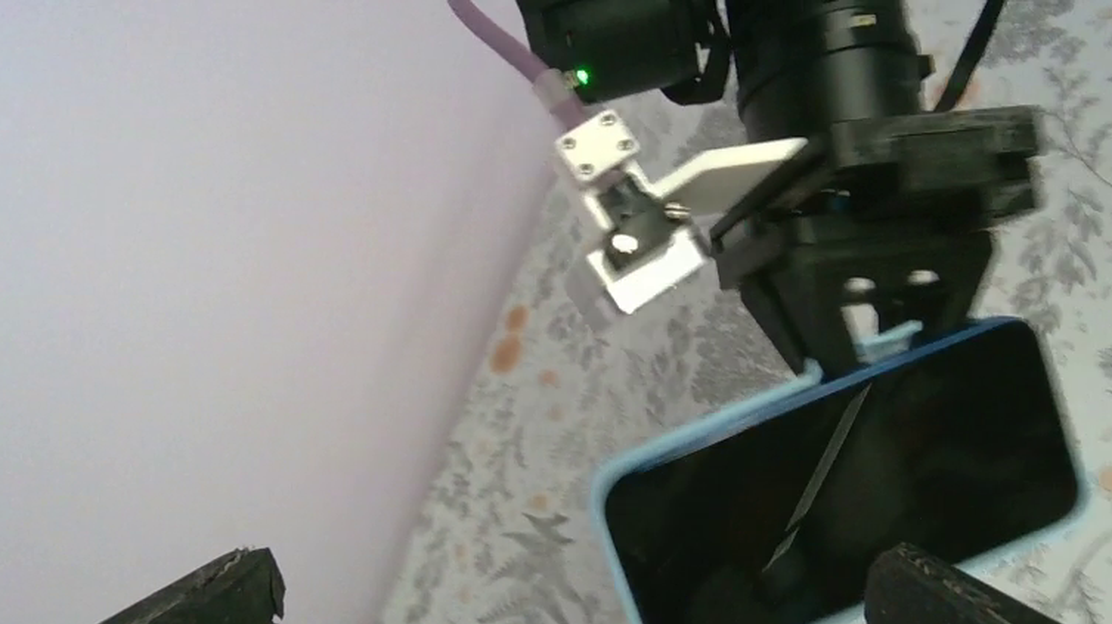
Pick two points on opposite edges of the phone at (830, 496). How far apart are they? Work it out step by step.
Real size ≈ 14.7 cm
Endpoints: (619, 588), (1056, 398)
Size in the image = √((1056 − 619)² + (588 − 398)²) = 477 px
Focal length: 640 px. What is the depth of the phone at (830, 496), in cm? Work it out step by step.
Depth = focal length × real size ÷ size in the image = 640 × 14.7 ÷ 477 = 19.7 cm
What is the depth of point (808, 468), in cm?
19.4
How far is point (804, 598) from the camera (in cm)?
19.6
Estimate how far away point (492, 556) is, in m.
0.549
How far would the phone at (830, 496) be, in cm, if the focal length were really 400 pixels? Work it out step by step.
Depth = focal length × real size ÷ size in the image = 400 × 14.7 ÷ 477 = 12.3 cm
